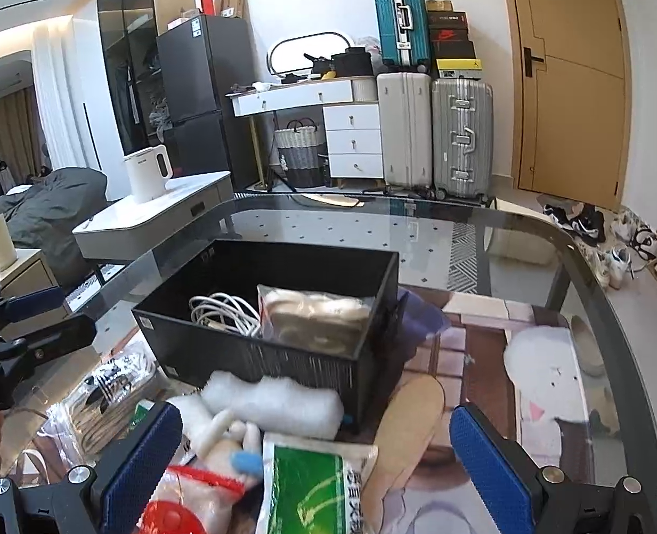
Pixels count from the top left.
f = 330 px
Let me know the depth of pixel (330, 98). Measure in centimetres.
180cm
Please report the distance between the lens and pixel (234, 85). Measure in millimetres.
1960mm
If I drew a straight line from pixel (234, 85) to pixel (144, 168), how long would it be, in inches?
46in
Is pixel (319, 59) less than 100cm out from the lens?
Nope
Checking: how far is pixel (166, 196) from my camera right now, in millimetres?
1220mm
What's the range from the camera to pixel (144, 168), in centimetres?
117cm
